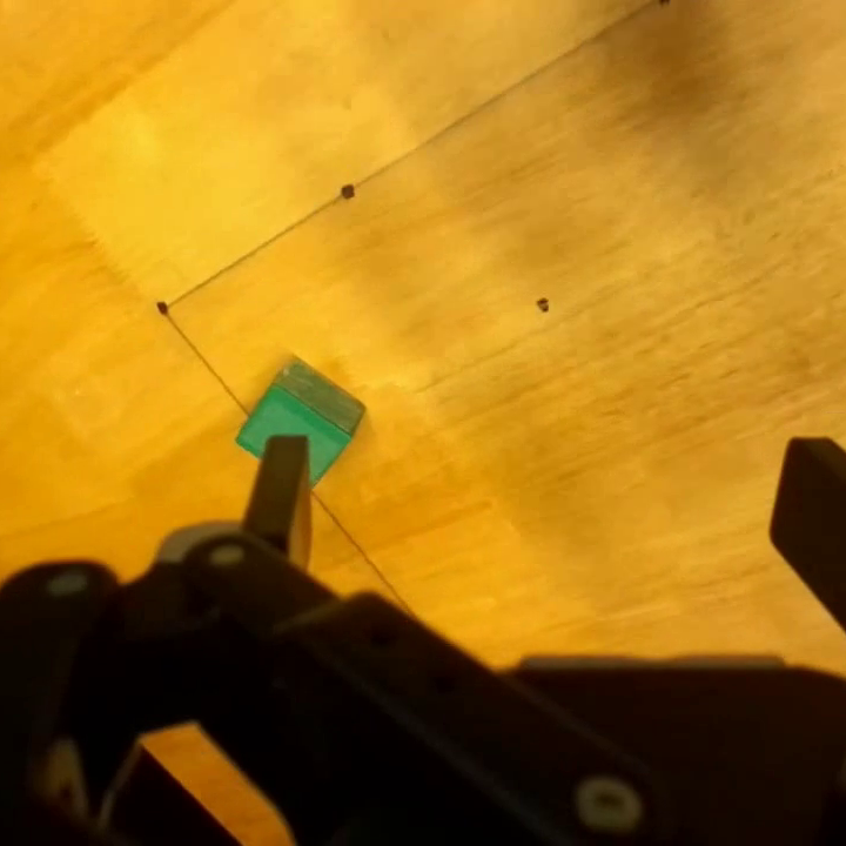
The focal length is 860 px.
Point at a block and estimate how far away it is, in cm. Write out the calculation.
Position in the image: (301, 411)
Edge pixels: (260, 396), (342, 453)
Apparent span = sqrt((342 - 260)^2 + (453 - 396)^2) = 100 px
Actual span ≈ 4.2 cm
Depth = focal length * actual span / apparent span = 860 * 4.2 / 100 = 36.1 cm
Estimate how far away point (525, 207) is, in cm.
32.6
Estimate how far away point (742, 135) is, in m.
0.298
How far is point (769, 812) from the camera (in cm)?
7.6
